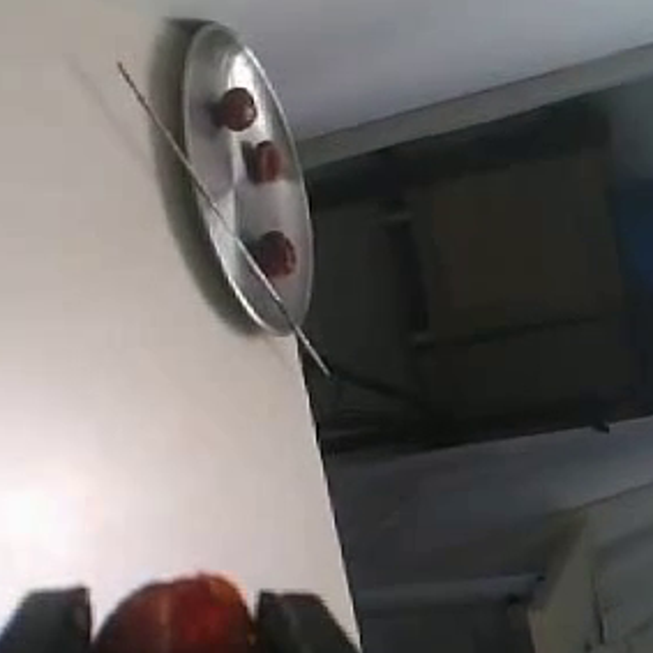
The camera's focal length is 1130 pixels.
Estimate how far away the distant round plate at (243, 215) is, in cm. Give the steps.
Actual size ≈ 20.3 cm
Opposite edges: (191, 42), (304, 322)
Size in pixels = √((304 − 191)² + (322 − 42)²) = 302 px
Distance = focal length × actual size ÷ size in pixels = 1130 × 20.3 ÷ 302 = 76.0 cm
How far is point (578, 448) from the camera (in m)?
2.094
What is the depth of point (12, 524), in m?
0.444
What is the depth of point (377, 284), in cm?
351.8
